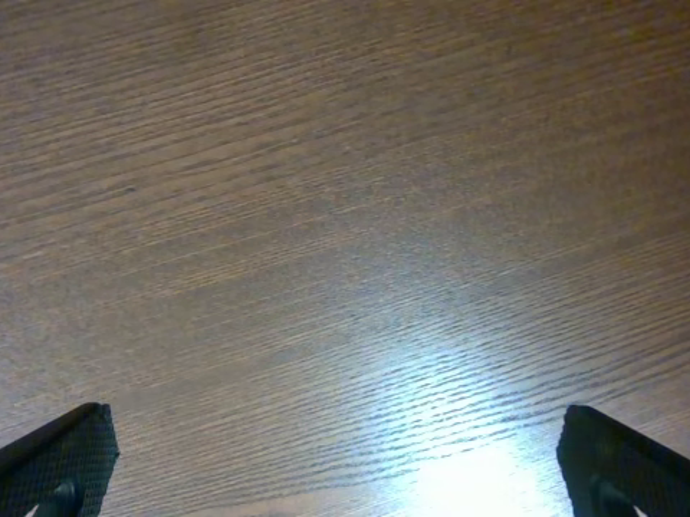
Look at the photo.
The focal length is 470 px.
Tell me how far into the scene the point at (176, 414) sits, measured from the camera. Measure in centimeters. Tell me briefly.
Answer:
From the lens, the point at (176, 414) is about 22.3 cm away.
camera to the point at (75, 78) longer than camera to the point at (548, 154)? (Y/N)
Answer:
N
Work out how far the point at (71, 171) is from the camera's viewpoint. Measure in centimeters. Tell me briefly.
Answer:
The estimated depth of the point at (71, 171) from the camera is 19.0 cm.
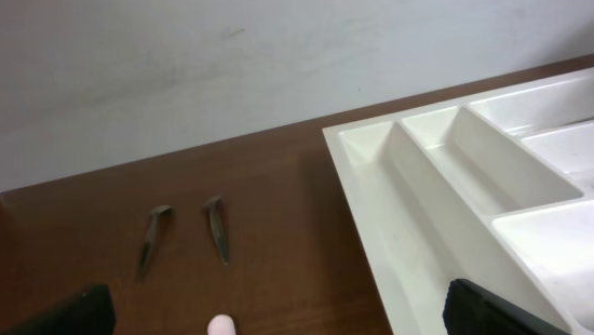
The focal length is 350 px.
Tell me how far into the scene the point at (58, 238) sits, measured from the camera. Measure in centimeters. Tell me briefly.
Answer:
From the lens, the point at (58, 238) is about 45.8 cm away.
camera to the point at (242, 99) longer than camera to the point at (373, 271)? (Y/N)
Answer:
Y
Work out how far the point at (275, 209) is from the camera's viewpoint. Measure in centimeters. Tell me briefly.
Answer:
The estimated depth of the point at (275, 209) from the camera is 41.6 cm.
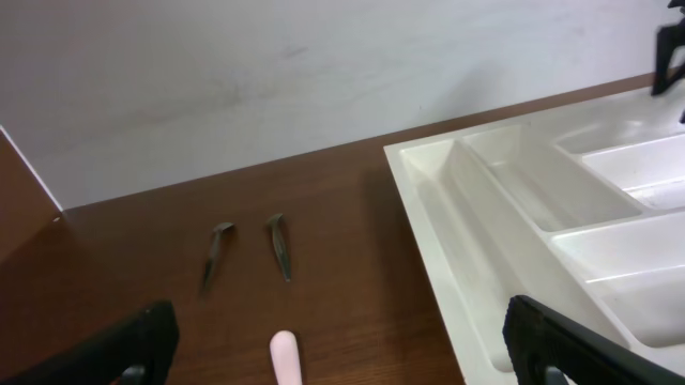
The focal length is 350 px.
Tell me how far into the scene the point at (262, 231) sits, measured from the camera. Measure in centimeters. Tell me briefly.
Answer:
From the lens, the point at (262, 231) is about 44.5 cm away.
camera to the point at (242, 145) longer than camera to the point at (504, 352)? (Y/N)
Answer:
Y
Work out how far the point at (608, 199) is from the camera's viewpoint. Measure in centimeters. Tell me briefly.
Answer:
The estimated depth of the point at (608, 199) from the camera is 29.7 cm.
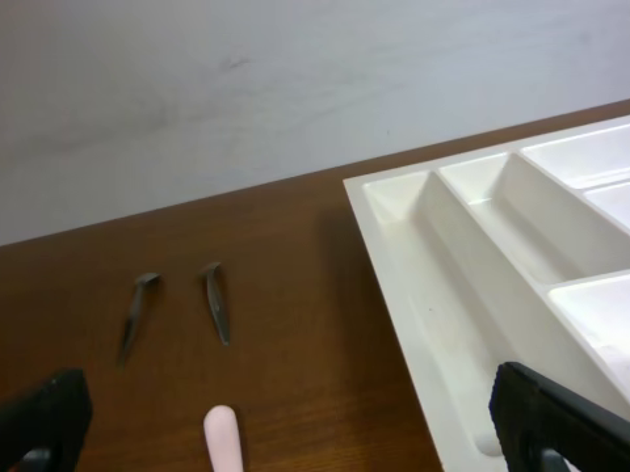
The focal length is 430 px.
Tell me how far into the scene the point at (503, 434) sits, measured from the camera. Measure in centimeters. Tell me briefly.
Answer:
From the lens, the point at (503, 434) is about 9.3 cm away.
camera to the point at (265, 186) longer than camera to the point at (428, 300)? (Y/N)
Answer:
Y
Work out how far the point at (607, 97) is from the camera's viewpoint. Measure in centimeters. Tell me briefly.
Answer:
The estimated depth of the point at (607, 97) from the camera is 61.4 cm.
